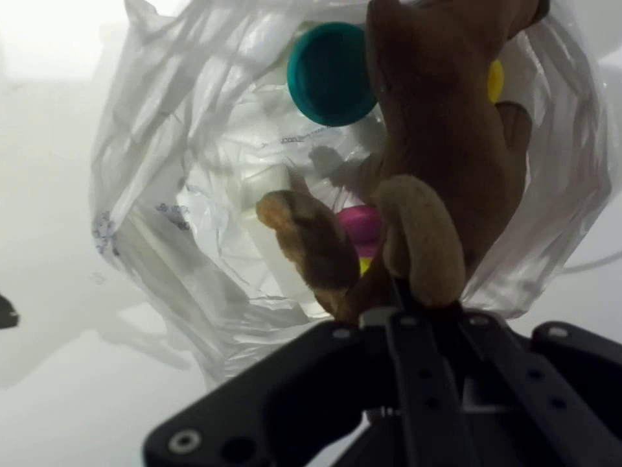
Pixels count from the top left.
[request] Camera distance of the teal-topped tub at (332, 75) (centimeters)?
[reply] 23.4 cm.
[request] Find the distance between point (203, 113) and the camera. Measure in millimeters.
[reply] 281 mm.
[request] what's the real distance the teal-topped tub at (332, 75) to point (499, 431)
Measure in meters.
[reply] 0.188 m.
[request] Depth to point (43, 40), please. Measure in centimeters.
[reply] 27.2 cm.
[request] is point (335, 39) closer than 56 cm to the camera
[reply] Yes.
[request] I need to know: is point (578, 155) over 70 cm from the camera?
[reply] No.
